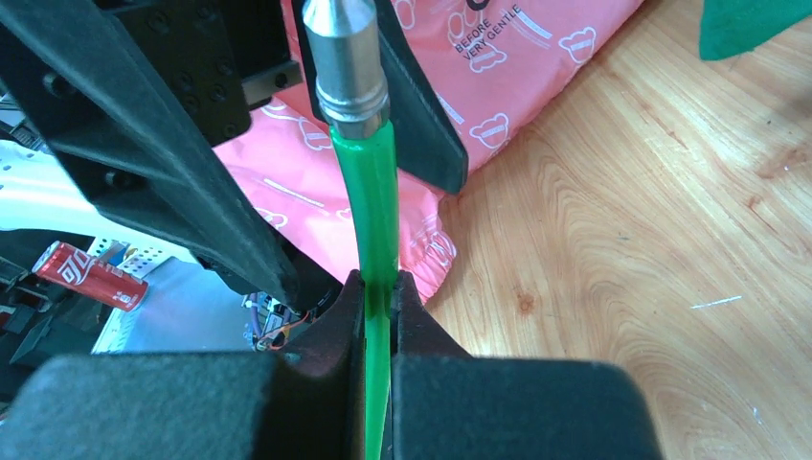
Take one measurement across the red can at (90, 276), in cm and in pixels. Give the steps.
Physical size ~ 6.4 cm
Endpoints: (83, 294), (99, 257)
Size in the image = sqrt((99 - 83)**2 + (294 - 257)**2) = 40 px
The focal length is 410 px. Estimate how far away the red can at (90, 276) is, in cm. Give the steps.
Depth = focal length * physical size / size in the image = 410 * 6.4 / 40 = 65.6 cm
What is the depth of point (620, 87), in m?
0.340
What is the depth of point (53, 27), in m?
0.082
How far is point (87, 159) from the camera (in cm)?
11.9
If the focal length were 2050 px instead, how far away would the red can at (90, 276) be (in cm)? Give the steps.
Depth = focal length * physical size / size in the image = 2050 * 6.4 / 40 = 328.0 cm
